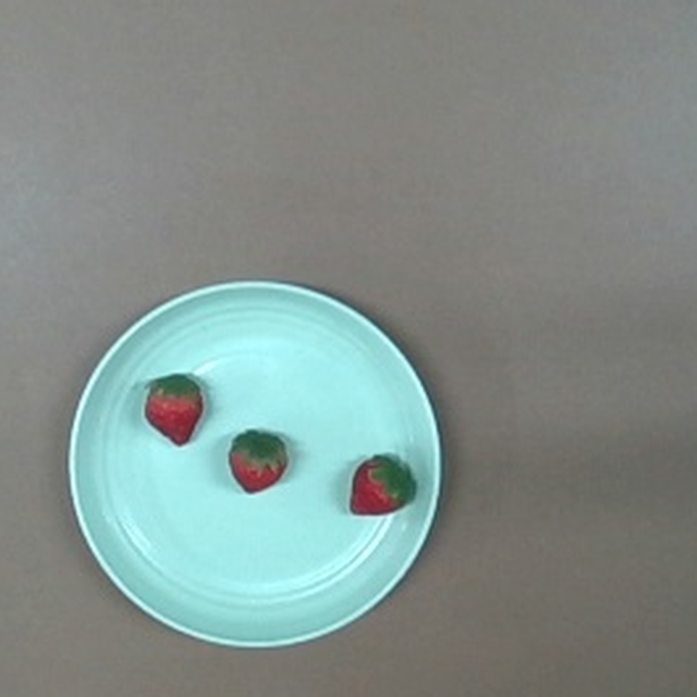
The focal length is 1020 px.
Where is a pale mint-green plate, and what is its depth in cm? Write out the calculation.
Location: (272, 566)
Endpoints: (69, 464), (440, 464)
Apparent span = 440 − 69 = 371 px
Actual span ≈ 19.9 cm
Distance = focal length × actual span ÷ apparent span = 1020 × 19.9 ÷ 371 = 54.7 cm
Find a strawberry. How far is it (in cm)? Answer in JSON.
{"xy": [259, 453], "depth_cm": 54.0}
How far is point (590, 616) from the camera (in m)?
0.58
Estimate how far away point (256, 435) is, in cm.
55.0
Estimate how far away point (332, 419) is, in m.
0.56
